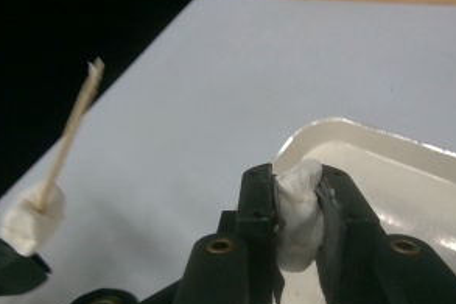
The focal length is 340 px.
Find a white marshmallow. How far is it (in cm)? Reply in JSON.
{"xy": [30, 226], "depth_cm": 12.0}
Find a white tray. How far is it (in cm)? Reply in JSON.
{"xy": [444, 198], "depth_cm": 19.3}
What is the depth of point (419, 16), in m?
0.281
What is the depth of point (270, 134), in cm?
28.0
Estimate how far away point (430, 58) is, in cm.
25.3
